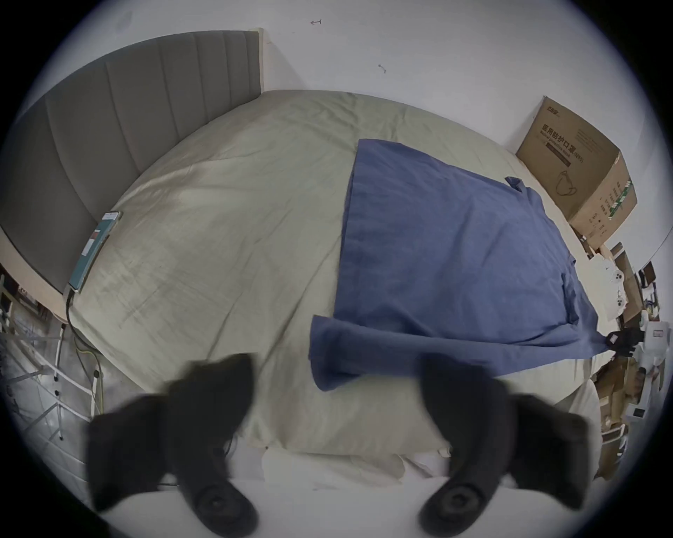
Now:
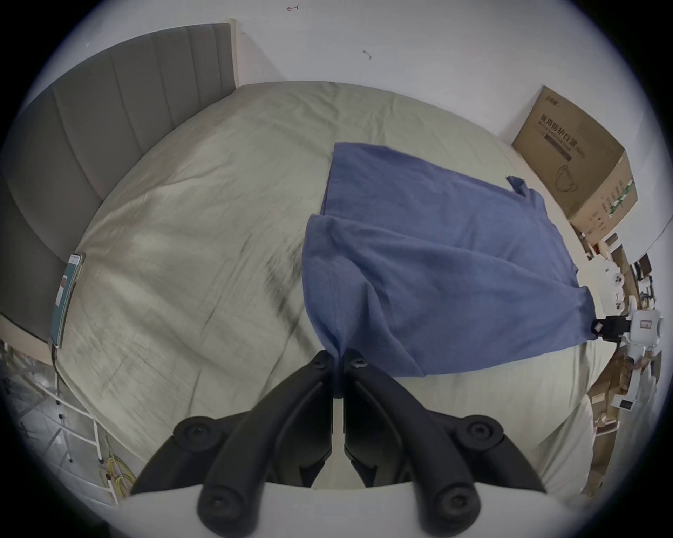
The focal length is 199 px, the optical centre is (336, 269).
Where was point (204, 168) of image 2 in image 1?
[247, 151]
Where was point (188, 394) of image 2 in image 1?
[227, 308]
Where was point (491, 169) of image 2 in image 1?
[490, 169]
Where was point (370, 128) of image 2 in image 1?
[385, 132]
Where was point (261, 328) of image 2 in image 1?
[303, 254]
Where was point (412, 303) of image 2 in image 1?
[422, 247]
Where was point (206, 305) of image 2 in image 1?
[255, 239]
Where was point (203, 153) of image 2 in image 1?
[244, 140]
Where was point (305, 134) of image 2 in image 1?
[332, 132]
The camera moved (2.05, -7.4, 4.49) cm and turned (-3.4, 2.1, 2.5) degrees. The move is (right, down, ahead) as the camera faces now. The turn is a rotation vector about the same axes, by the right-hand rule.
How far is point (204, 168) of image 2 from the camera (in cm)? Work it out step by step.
Same point in image 1: (247, 151)
Lens distortion: too large to triangulate
Depth by eye ≈ 24.7 cm
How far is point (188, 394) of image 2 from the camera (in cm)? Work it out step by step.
Same point in image 1: (227, 308)
Lens distortion: too large to triangulate
Depth by eye ≈ 11.4 cm
